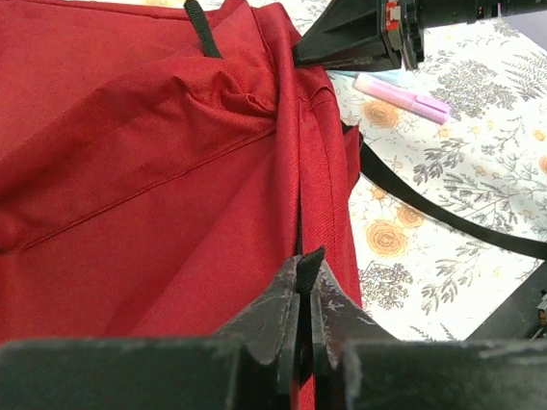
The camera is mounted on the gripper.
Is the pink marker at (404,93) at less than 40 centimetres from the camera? no
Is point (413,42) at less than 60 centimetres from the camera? yes
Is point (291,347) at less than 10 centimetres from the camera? yes
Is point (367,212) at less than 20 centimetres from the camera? no
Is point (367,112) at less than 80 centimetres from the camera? yes
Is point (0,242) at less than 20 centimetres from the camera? no
